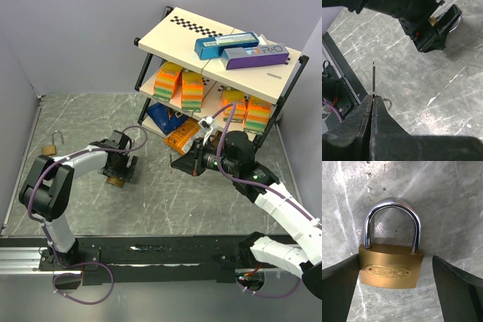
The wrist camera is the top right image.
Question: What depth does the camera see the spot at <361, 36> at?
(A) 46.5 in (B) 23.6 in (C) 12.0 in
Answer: (B) 23.6 in

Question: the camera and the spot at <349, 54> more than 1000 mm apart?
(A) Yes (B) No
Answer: (B) No

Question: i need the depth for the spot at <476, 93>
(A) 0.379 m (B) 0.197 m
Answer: (A) 0.379 m

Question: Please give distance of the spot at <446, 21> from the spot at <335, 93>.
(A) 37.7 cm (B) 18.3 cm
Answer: (A) 37.7 cm

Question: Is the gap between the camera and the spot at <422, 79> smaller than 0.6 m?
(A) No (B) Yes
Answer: (B) Yes

